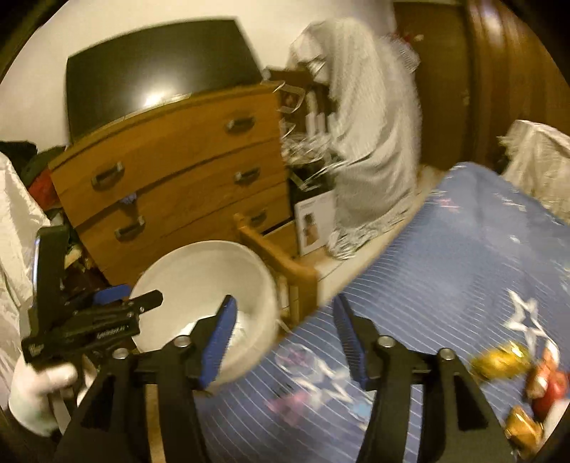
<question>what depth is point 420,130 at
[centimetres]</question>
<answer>168.9 centimeters.</answer>
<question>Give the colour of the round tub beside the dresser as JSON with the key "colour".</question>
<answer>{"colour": "white"}</answer>
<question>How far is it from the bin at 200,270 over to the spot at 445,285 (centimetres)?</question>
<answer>42.6 centimeters.</answer>
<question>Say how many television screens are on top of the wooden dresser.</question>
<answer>one</answer>
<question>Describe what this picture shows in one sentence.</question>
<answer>A tilted view of a bedroom shows a black gripper in front of a bed with a dark blue star-patterned cover, with a wooden dresser, a screen and a pale round tub to the left.</answer>
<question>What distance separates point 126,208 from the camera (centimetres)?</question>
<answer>48.6 centimeters.</answer>
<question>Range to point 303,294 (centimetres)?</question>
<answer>30.2 centimeters.</answer>
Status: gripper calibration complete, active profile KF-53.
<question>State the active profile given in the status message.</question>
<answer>KF-53</answer>
